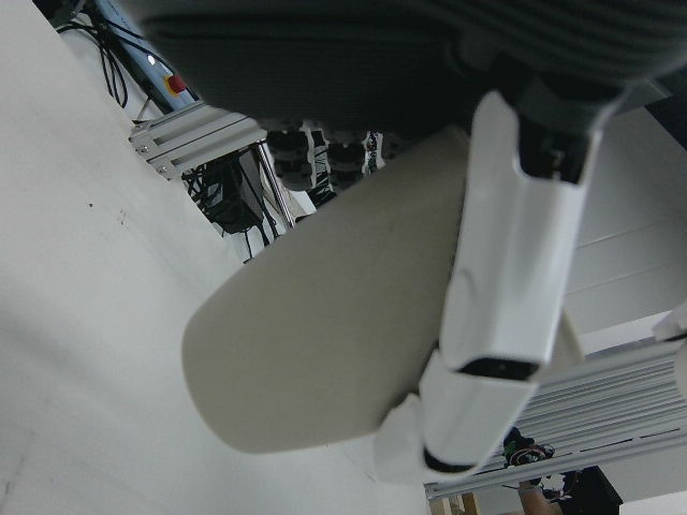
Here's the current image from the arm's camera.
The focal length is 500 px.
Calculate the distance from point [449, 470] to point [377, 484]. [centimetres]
100.0 cm

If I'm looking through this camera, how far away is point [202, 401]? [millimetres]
136 mm

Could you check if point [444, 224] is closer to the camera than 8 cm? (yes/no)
No

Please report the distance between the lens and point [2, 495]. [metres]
0.296 m

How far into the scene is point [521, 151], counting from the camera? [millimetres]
73 mm

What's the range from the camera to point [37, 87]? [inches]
17.4 in

